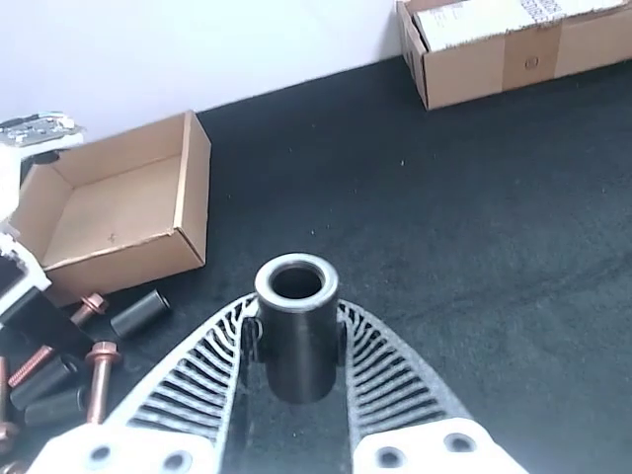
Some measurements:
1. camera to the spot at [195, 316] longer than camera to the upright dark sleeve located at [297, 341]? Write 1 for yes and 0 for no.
1
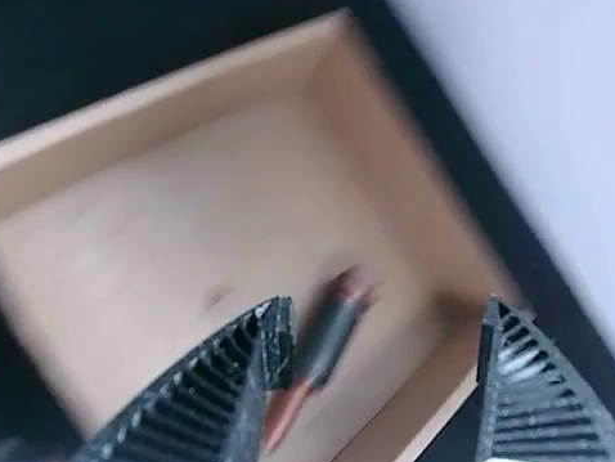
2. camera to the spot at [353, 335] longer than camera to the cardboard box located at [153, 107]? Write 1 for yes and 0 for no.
1
